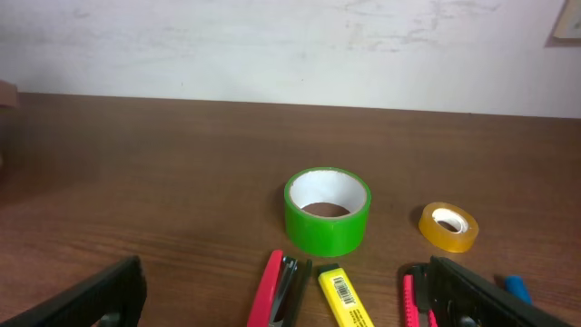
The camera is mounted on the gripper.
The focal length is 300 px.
Q: Which direction, right or left from the camera's perspective, does the yellow tape roll at (442, 214) travel if someone pushes it directly toward the green-edged tape roll at (328, 236)?
a) right b) left
A: b
Q: Scanning the image from right to left, is the yellow tape roll at (442, 214) passed before the green-edged tape roll at (328, 236)?
a) yes b) no
A: a
